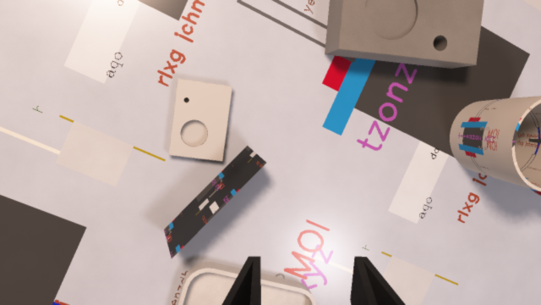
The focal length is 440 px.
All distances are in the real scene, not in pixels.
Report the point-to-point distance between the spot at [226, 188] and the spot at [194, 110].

about 2.7 inches

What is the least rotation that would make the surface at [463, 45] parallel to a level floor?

about 0°

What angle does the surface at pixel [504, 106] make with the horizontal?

about 87°

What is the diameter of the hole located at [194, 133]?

about 0.9 inches

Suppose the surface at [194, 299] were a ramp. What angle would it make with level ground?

about 0°

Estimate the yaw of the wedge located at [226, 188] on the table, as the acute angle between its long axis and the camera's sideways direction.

about 44°

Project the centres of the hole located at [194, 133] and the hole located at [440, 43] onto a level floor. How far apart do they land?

about 8.3 inches

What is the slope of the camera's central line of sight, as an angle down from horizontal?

about 78°

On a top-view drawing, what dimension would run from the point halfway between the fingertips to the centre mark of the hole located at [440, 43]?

about 7.7 inches

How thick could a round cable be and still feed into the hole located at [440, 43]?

about 0.5 inches

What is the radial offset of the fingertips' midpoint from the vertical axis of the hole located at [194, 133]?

about 1.6 inches

